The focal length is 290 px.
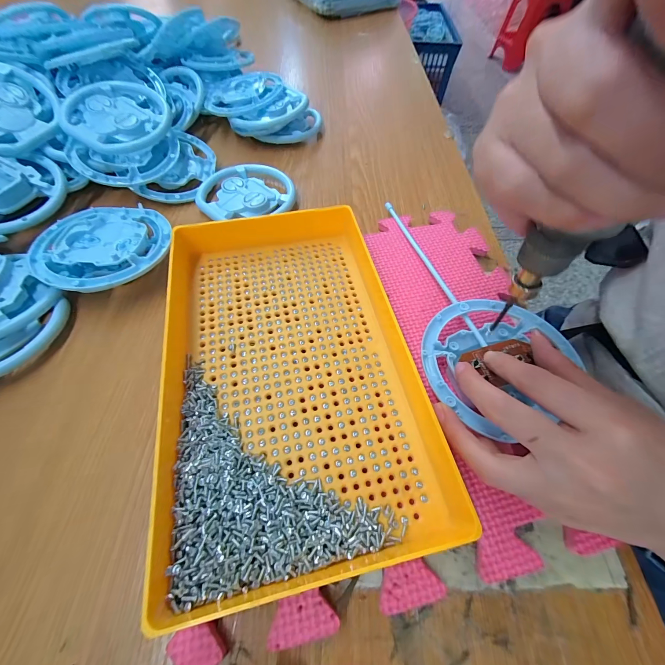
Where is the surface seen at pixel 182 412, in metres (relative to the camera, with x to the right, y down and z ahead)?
(-0.092, 0.049, 0.180)

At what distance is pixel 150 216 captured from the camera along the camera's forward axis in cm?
27.9

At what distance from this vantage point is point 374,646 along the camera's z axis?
147 mm

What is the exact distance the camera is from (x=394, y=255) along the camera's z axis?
10.90 inches

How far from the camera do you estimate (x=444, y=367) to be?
21.9cm

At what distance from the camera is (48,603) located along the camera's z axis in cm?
15.4

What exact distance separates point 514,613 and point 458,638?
33 mm

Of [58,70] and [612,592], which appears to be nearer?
[612,592]

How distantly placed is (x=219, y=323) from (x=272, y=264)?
0.230 feet

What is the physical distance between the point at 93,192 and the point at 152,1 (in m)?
1.228

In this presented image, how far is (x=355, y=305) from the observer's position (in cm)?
23.3

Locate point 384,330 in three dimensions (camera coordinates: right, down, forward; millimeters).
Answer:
(39, -2, 222)

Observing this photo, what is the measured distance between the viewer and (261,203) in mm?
308

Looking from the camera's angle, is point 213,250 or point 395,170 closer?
point 213,250

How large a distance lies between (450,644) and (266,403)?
0.157 meters

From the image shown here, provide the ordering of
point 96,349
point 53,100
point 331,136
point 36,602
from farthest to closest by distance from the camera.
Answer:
1. point 331,136
2. point 53,100
3. point 96,349
4. point 36,602

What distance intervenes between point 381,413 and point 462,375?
0.055 meters

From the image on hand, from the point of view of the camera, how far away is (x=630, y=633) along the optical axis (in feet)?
0.499

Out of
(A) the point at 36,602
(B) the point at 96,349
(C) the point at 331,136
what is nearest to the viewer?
(A) the point at 36,602

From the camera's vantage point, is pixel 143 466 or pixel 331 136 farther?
pixel 331 136

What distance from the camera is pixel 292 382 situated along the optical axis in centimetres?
19.8

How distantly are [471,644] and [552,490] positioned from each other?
0.294ft

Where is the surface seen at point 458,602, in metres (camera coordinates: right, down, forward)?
(0.067, 0.143, 0.156)
